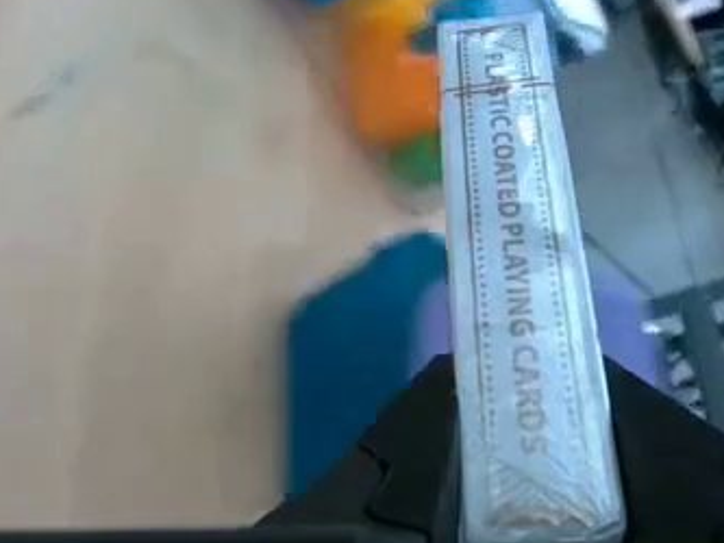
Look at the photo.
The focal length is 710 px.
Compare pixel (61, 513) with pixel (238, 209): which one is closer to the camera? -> Pixel (61, 513).
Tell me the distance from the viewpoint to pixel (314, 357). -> ~0.273 m.
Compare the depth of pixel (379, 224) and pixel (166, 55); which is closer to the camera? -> Pixel (166, 55).
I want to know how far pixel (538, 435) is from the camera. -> ~0.079 m.
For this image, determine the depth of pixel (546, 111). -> ~0.106 m.
